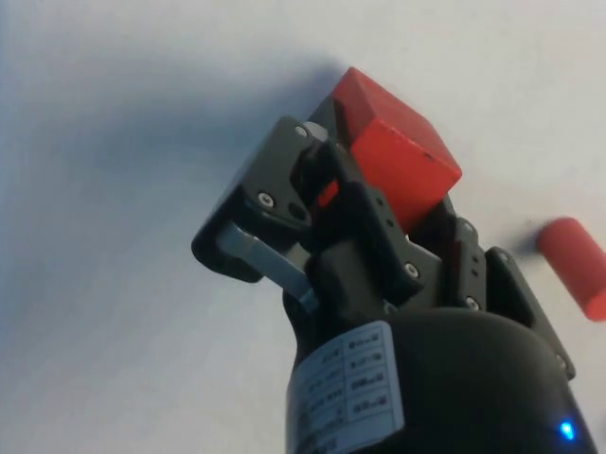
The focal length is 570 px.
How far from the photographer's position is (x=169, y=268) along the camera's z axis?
32.7 cm

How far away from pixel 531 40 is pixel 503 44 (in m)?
0.01

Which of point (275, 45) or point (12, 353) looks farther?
point (12, 353)

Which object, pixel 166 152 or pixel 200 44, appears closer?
pixel 200 44

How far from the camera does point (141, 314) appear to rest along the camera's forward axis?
347 millimetres

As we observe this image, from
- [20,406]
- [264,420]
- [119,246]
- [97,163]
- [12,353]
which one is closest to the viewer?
[97,163]

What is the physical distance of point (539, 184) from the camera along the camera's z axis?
0.33 m

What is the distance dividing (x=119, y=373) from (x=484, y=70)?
0.28 m

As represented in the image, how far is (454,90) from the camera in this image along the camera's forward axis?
0.28m

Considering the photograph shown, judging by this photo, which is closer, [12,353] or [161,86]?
[161,86]

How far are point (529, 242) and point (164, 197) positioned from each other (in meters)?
0.22

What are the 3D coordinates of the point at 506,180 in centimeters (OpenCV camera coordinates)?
(11.4, -3.2, 32.7)

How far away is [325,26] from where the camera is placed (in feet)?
0.83

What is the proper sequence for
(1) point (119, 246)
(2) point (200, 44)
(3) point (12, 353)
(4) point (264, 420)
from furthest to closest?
1. (4) point (264, 420)
2. (3) point (12, 353)
3. (1) point (119, 246)
4. (2) point (200, 44)

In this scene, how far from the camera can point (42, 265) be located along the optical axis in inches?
12.27

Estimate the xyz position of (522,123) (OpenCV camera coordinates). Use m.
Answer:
(0.114, -0.060, 0.304)

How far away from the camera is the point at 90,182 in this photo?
0.28m

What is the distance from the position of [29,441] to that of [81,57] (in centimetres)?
28.8

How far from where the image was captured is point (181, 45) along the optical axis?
24.9 centimetres

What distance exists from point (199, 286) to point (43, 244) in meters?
0.09

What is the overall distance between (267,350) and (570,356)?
23.9 centimetres

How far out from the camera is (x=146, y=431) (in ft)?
1.38

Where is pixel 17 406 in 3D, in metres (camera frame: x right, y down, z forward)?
(-0.188, 0.111, 0.380)
